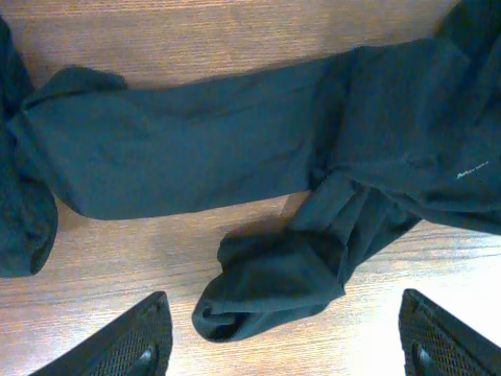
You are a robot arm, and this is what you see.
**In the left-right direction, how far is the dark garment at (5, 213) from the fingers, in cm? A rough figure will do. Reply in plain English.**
Centering the tool tip on the dark garment at (5, 213) calls for a sideways translation of 22 cm left.

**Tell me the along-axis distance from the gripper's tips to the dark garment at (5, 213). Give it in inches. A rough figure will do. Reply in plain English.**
The forward offset of the dark garment at (5, 213) from the gripper's fingertips along the tool axis is 6 in.

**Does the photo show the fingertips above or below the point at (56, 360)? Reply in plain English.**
The fingertips appear above the point at (56, 360) in the photo.

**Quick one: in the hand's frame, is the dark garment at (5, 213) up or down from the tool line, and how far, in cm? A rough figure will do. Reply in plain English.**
The TCP, moving up or down in the gripper frame to center on the dark garment at (5, 213), needs to go 6 cm down.

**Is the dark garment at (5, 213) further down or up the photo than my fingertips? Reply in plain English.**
In the photo, the dark garment at (5, 213) appears further up.

